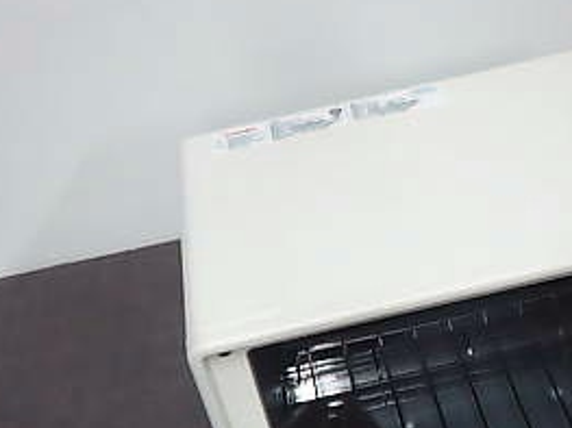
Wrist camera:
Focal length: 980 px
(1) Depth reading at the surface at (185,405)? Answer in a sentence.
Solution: By my estimate, the surface at (185,405) is 748 mm from the camera.
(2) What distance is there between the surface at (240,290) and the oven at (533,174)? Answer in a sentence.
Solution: The Euclidean distance from the surface at (240,290) to the oven at (533,174) measures 174 mm.
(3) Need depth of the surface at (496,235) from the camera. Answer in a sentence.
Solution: The picture puts the surface at (496,235) at a depth of 503 mm.
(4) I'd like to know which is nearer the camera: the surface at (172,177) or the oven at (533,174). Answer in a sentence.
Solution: In this photo, of the surface at (172,177) and the oven at (533,174), the one closer to the camera is the oven at (533,174).
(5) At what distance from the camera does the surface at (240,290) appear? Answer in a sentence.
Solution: Along the camera's viewing axis, the surface at (240,290) is 513 mm out.
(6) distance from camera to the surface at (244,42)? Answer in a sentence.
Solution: The camera sees the surface at (244,42) at a depth of 830 mm.
